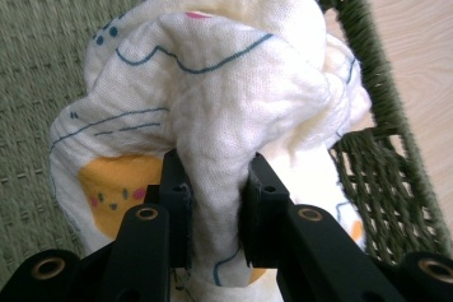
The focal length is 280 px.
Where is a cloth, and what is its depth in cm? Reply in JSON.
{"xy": [223, 79], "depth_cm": 7.7}
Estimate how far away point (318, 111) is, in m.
0.09
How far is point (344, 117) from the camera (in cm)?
10.9
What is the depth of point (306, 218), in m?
0.07
